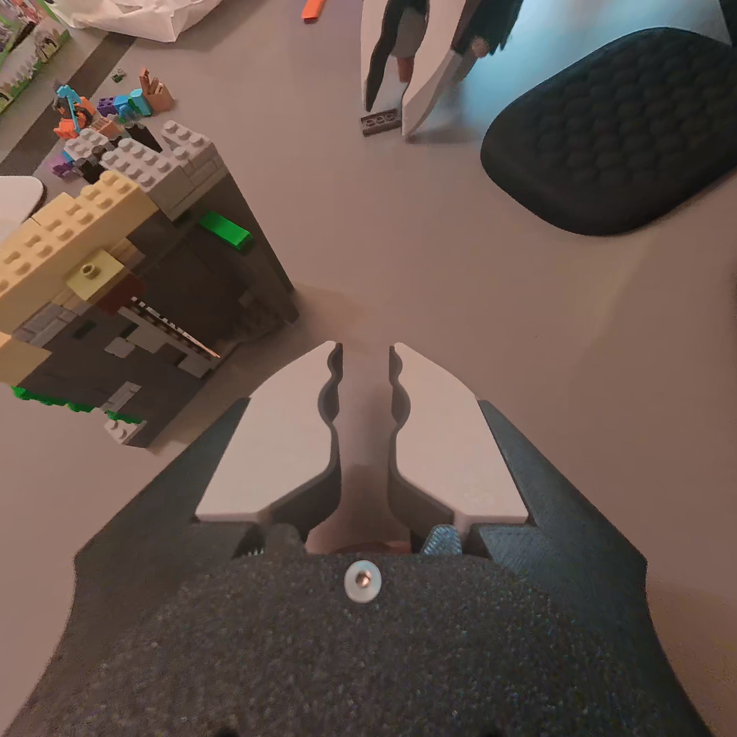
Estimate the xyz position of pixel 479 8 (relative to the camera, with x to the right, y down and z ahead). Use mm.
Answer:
(63, -204, 175)

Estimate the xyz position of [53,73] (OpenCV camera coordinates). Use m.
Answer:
(-0.355, -0.333, 0.348)

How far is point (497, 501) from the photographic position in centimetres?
6.6

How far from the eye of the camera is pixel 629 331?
166mm

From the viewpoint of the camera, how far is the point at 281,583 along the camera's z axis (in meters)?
0.05

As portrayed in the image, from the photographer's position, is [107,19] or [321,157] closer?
[321,157]

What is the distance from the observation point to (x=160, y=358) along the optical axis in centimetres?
15.2

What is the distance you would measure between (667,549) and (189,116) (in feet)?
1.49

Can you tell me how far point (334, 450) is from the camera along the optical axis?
0.251 ft

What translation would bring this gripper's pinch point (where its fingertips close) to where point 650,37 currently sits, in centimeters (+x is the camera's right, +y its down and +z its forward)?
(20.0, -22.4, 7.5)

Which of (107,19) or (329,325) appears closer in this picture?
(329,325)

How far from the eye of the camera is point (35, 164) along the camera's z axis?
0.29m

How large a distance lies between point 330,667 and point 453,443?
5.2 centimetres

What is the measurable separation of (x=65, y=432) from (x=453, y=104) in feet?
1.18

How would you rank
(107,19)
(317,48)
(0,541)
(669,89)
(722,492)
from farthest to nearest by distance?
(107,19), (317,48), (669,89), (0,541), (722,492)

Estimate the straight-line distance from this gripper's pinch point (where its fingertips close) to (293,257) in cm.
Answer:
10.8

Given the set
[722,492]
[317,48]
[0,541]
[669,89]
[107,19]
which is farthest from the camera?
[107,19]

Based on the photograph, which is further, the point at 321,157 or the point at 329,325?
the point at 321,157

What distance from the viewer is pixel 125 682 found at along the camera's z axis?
0.127 feet

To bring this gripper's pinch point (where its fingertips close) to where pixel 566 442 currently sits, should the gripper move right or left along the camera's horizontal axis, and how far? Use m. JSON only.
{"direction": "right", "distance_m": 0.098}

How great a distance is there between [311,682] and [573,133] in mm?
281

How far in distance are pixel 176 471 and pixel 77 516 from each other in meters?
0.16

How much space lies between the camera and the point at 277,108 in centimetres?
27.5

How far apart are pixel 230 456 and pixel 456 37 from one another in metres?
0.26

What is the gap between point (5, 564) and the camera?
0.16m

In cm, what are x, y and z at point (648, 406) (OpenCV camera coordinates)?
(13.8, 1.9, 15.2)

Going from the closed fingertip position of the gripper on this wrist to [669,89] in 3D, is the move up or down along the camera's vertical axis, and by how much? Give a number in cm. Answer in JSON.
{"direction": "up", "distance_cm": 17.0}
